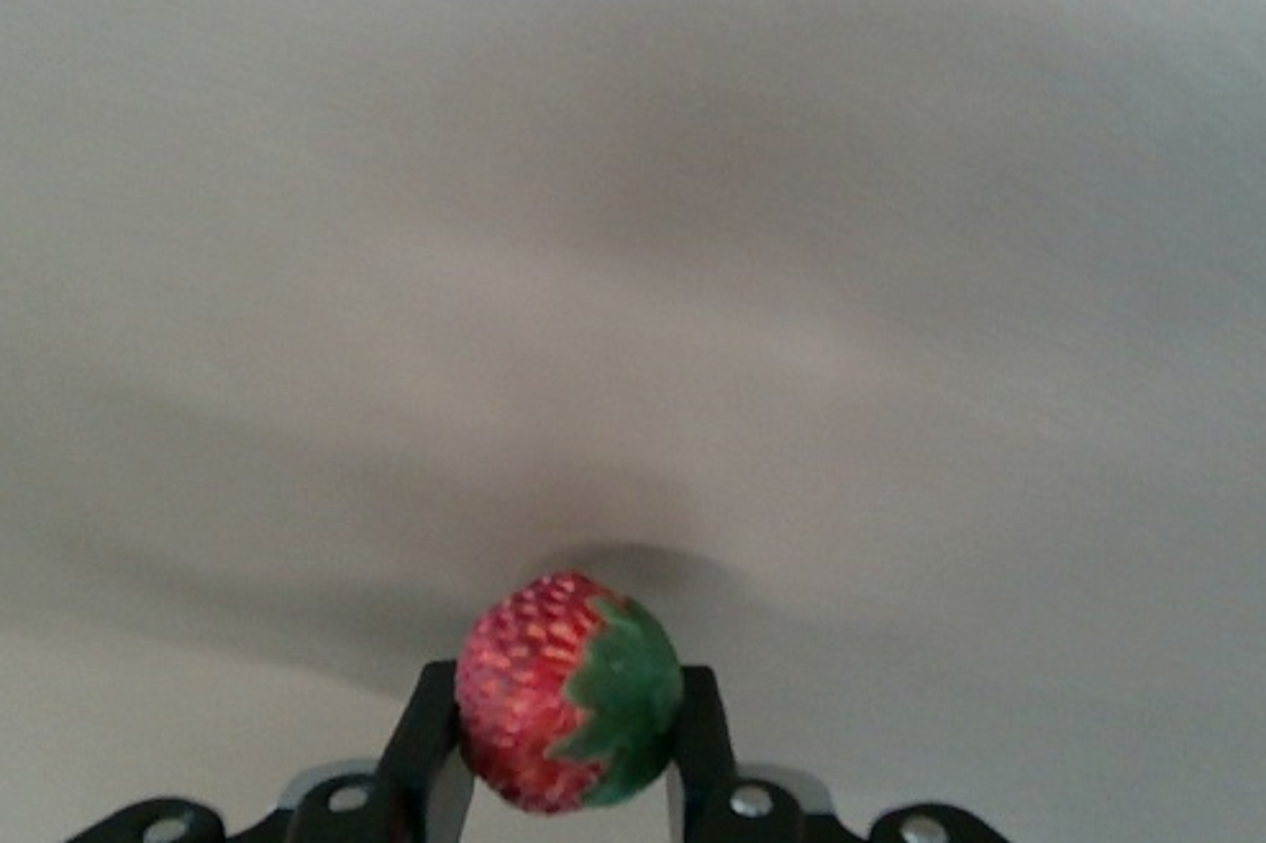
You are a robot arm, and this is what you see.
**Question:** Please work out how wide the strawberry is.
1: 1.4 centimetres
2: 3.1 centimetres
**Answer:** 2

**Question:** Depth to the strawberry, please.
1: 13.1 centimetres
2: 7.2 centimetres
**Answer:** 1

